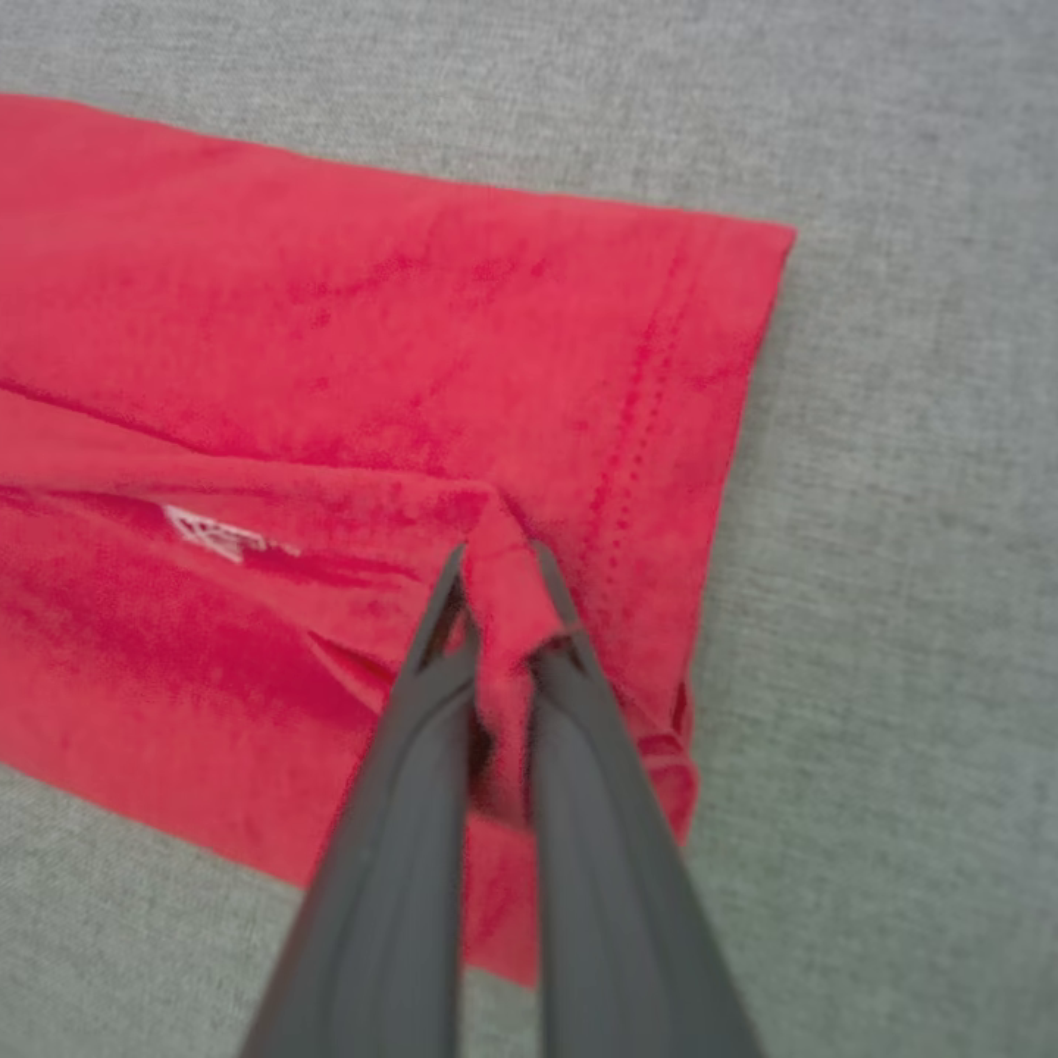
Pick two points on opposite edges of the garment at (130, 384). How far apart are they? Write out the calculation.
Real span ≈ 13.7 cm
Endpoints: (59, 786), (175, 130)
Span in the image = √((175 − 59)² + (786 − 130)²) = 666 px
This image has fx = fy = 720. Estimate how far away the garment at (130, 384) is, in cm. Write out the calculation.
Depth = focal length × real span ÷ span in the image = 720 × 13.7 ÷ 666 = 14.8 cm
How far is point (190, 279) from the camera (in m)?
0.139
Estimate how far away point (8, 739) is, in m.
0.142
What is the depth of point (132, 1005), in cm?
13.4
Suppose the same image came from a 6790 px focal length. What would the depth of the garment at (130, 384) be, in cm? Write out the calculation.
Depth = focal length × real span ÷ span in the image = 6790 × 13.7 ÷ 666 = 139.7 cm
